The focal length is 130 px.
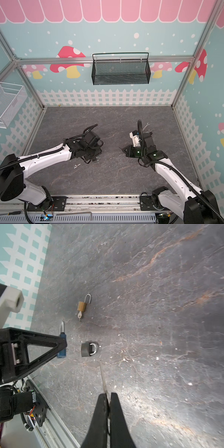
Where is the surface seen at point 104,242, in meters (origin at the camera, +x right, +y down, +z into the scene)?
(-0.020, -0.234, 0.326)

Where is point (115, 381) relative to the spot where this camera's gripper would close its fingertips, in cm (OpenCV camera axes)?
(1.0, 3.7, 16.1)

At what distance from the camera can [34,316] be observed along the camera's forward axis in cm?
59.7

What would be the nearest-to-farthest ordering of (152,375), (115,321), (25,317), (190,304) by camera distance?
(190,304), (152,375), (115,321), (25,317)

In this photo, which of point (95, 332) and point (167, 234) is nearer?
point (167, 234)

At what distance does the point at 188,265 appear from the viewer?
194mm

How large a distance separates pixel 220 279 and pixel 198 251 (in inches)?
2.11

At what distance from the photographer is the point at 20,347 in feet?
0.56

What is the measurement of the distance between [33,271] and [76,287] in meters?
0.44

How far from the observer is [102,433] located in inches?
2.44

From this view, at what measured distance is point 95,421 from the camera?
6.9 centimetres

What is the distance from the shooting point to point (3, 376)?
0.498 feet

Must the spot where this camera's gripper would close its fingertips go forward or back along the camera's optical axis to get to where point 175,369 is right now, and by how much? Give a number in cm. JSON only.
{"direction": "forward", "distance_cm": 9.5}

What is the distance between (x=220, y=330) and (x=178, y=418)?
0.12 meters

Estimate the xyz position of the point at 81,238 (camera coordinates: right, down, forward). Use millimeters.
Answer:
(-103, -303, 404)

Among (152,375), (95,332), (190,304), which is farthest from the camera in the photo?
(95,332)

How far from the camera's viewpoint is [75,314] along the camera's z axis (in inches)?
14.76

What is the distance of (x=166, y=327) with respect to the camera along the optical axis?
205 millimetres

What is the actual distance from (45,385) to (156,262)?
0.48m

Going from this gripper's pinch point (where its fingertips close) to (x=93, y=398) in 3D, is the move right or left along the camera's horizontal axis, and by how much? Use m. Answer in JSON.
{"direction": "left", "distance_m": 0.040}

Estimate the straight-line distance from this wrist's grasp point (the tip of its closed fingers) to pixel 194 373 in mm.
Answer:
141

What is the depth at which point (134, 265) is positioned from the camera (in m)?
0.26

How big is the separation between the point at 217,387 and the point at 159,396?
0.08 meters

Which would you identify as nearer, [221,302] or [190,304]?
[221,302]

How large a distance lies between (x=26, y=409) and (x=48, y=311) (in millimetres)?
335

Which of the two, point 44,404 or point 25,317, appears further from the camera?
point 25,317

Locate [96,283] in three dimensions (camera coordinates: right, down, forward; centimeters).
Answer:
(-4.2, -13.2, 32.9)
